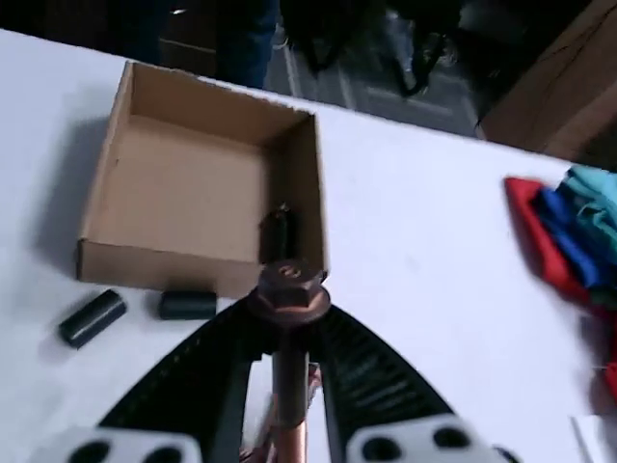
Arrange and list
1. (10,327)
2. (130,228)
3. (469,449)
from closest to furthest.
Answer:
(469,449), (10,327), (130,228)

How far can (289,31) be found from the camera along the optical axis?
195.5 cm

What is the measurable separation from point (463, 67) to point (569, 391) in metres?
2.329

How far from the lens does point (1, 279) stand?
0.266m

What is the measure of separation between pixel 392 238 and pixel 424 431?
347mm

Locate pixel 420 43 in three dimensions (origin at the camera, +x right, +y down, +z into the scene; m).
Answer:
(0.540, -0.902, 2.108)

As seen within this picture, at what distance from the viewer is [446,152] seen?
0.528 m

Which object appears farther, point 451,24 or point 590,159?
point 590,159

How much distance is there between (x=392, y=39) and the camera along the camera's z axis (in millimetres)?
2226

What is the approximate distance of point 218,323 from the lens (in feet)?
0.374

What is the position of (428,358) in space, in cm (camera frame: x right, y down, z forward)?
(9.8, 10.4, 35.5)

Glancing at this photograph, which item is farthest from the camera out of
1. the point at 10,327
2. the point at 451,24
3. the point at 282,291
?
the point at 451,24

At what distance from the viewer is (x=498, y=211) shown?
1.644 ft

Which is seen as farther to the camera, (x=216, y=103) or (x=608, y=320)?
(x=608, y=320)

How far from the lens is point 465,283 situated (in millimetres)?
420

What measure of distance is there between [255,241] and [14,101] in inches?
8.67

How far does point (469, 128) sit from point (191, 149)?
196.4cm

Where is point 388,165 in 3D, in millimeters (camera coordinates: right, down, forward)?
(87, -72, 477)

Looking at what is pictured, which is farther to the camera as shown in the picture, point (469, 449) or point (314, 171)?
point (314, 171)

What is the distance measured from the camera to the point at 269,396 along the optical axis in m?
0.288

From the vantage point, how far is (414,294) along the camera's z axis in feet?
1.273

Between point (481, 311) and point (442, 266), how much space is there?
0.174 feet

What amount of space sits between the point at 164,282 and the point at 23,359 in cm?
8.7
